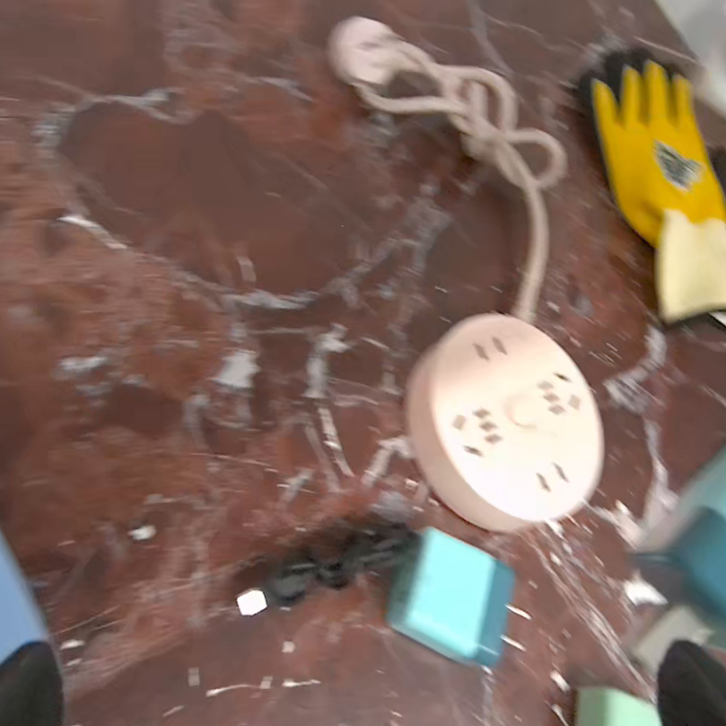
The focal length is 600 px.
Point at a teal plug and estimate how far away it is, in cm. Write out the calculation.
Location: (450, 597)
Edges: (397, 572), (506, 623)
Span in the image = sqrt((506 - 397)^2 + (623 - 572)^2) = 120 px
Physical span ≈ 5.0 cm
Distance from the camera = focal length * physical span / span in the image = 600 * 5.0 / 120 = 25.0 cm
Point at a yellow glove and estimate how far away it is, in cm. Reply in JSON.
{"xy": [665, 182], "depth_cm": 43.7}
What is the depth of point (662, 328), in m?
0.417
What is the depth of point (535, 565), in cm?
30.6
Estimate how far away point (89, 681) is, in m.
0.216
